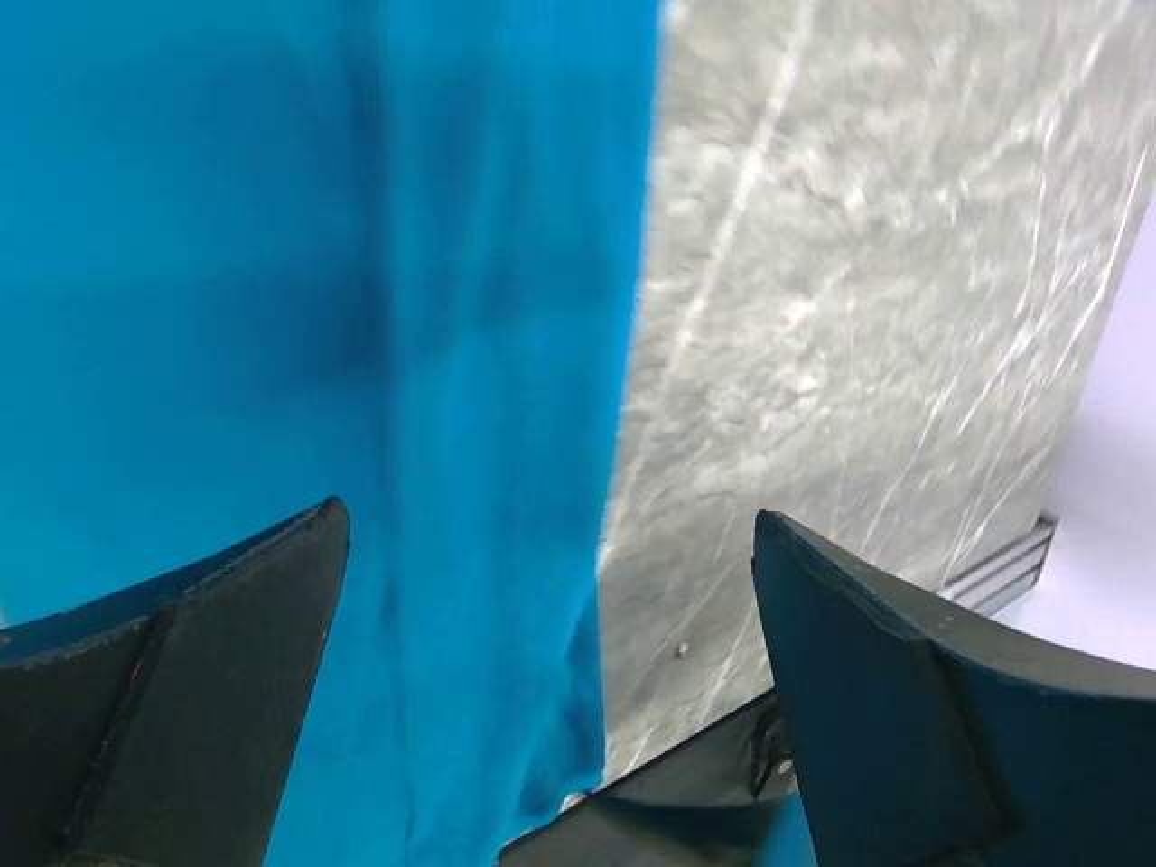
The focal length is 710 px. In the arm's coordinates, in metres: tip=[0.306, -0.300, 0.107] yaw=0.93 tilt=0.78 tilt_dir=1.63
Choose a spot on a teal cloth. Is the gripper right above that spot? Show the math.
Teal cloth: at (322, 239)
Where the gripper would land: (382, 400)
Offset right in the image ≈ -0.013 m
Offset up in the image ≈ 0.049 m
Image right, in the arm's axes = (cos(yaw), sin(yaw)) = (cos(0.93), sin(0.93)) = (0.598, 0.802)
Image up, in the arm's axes = (-sin(yaw), cos(yaw)) = (-0.802, 0.598)
Move = offset right * image right + offset up * image up = -0.013 * (0.598, 0.802) + 0.049 * (-0.802, 0.598) = (-0.047, 0.019) m
Target = tip + move = (0.306, -0.300) + (-0.047, 0.019) = (0.259, -0.281) m
Distance to move = sqrt((-0.047)^2 + 0.019^2) = 0.051 m
Lined up (within 0.02 m)? 0.051 >= 0.02, so no
